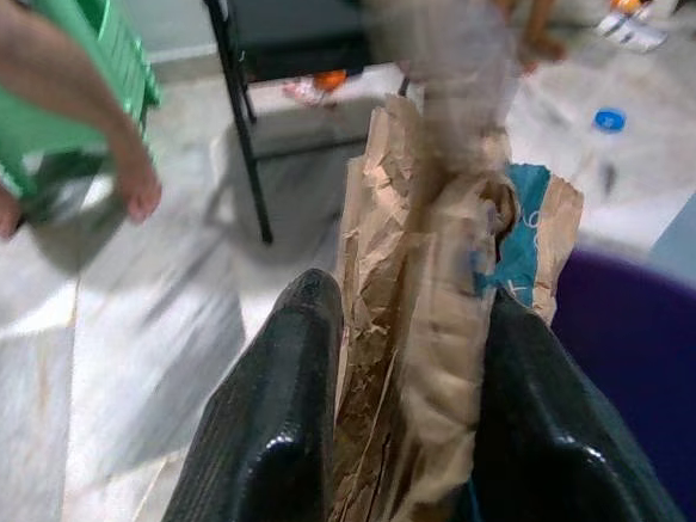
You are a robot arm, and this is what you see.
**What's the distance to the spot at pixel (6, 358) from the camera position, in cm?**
Roughly 87.9 cm

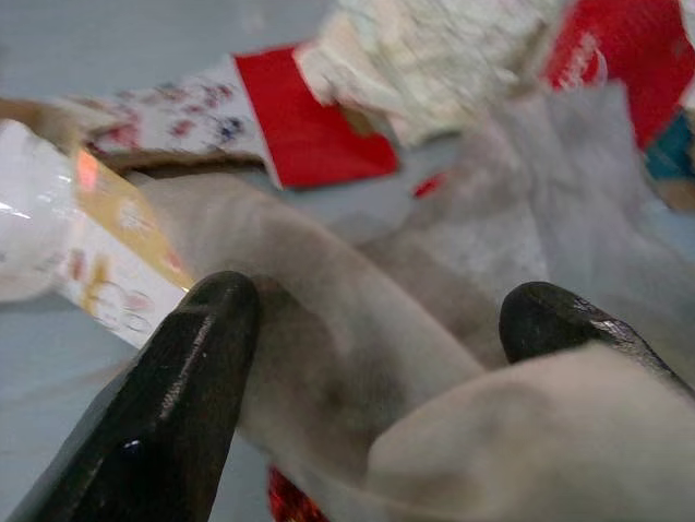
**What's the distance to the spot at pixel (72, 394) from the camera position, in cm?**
Roughly 11.4 cm

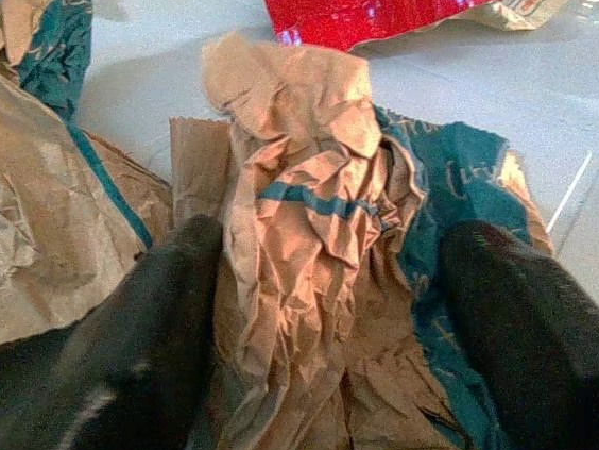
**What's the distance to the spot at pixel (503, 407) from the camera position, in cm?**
Roughly 6.8 cm

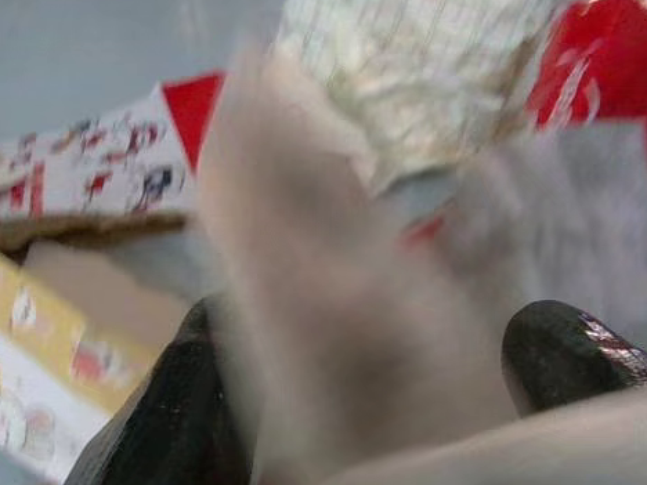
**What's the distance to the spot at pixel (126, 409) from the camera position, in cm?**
Roughly 7.0 cm

